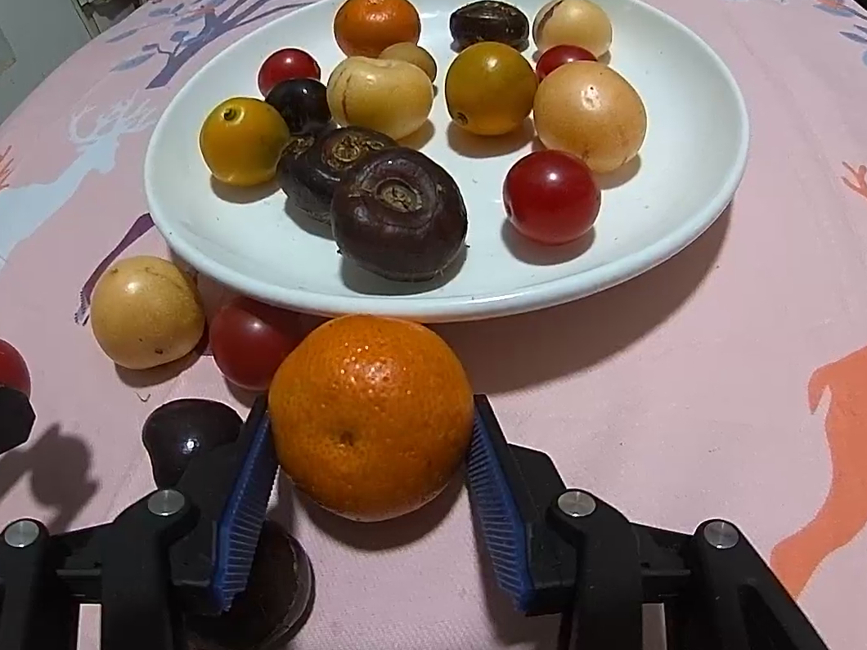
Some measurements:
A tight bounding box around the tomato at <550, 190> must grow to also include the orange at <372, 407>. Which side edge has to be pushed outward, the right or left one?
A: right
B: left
B
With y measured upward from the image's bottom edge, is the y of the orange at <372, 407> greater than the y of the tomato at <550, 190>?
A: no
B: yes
A
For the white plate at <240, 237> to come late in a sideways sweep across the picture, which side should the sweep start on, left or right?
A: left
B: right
B
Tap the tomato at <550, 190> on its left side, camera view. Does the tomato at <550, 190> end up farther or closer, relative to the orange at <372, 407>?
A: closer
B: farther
B
